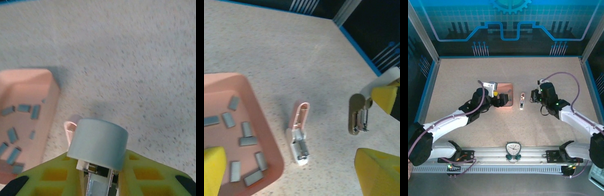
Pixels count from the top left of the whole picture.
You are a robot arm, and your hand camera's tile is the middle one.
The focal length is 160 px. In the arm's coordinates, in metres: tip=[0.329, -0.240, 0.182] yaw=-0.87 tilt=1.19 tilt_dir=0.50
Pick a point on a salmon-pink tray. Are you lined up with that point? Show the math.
Salmon-pink tray: at (267, 134)
Spot straight below the gripper: (234, 191)
Offset right in the picture: about 0.028 m
Offset up in the picture: about 0.075 m
Picture right, in the arm's axes = (cos(yaw), sin(yaw)) = (cos(-0.87), sin(-0.87)) = (0.645, -0.764)
Picture up, in the arm's axes = (-sin(yaw), cos(yaw)) = (0.764, 0.645)
Move = offset right * picture right + offset up * picture up = 0.028 * (0.645, -0.764) + 0.075 * (0.764, 0.645) = (0.075, 0.027) m
Target = tip + move = (0.329, -0.240) + (0.075, 0.027) = (0.404, -0.213) m
Length of the move = sqrt(0.075^2 + 0.027^2) = 0.080 m
Lined up (within 0.02 m)? 0.080 >= 0.02, so no
